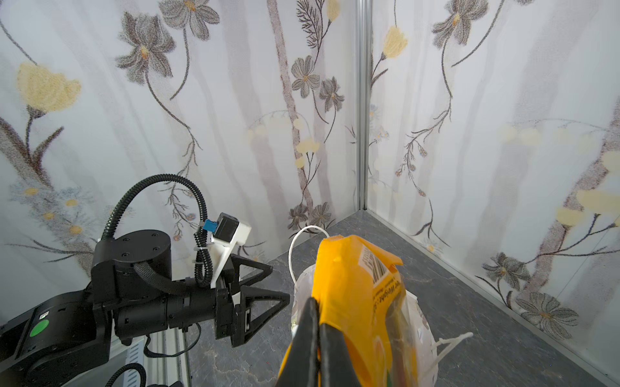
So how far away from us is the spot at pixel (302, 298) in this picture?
around 0.390 metres
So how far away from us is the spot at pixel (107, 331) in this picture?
around 0.248 metres
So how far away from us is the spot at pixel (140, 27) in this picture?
around 0.410 metres
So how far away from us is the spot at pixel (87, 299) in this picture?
around 0.263 metres
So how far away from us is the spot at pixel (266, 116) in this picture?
around 0.609 metres
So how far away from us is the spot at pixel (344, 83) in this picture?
around 0.702 metres
